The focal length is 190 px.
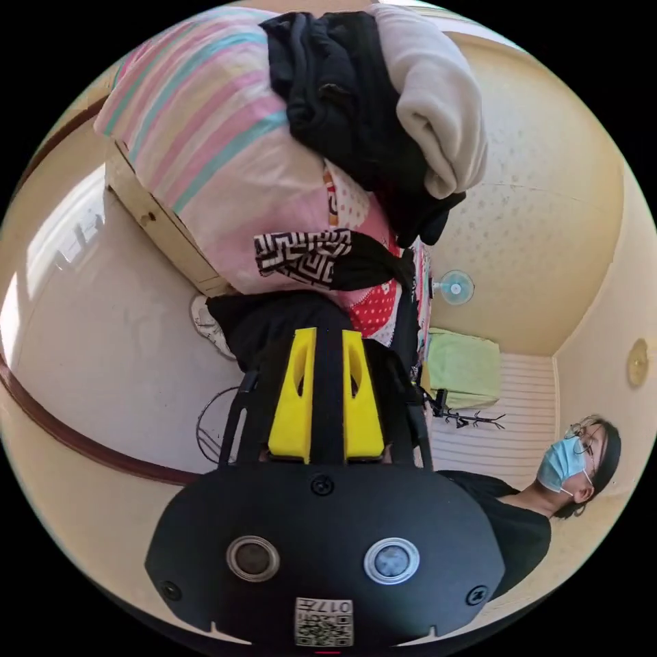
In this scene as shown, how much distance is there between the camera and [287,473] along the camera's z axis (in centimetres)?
4.7

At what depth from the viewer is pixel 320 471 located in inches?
1.91

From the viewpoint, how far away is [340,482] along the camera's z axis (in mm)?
46

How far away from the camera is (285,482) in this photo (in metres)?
0.045

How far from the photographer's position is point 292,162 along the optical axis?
17.6 centimetres
